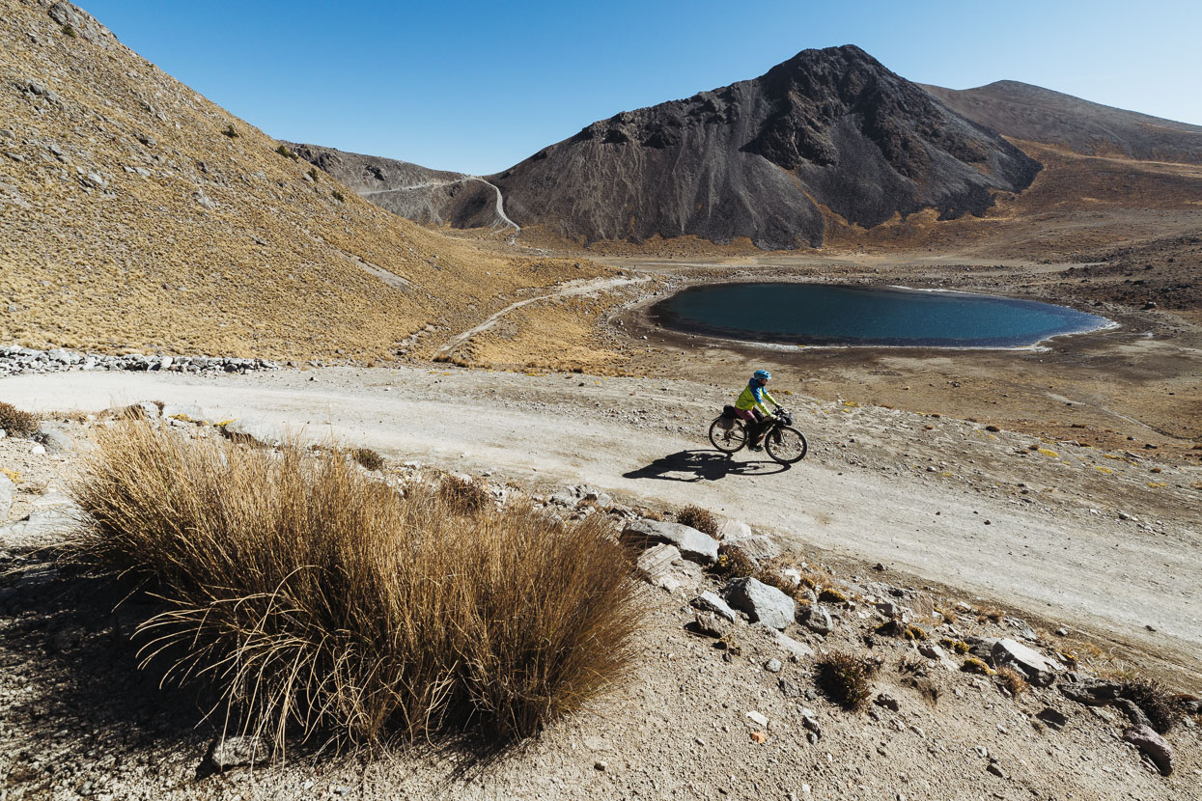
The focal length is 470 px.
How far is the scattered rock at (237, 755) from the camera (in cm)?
283.0
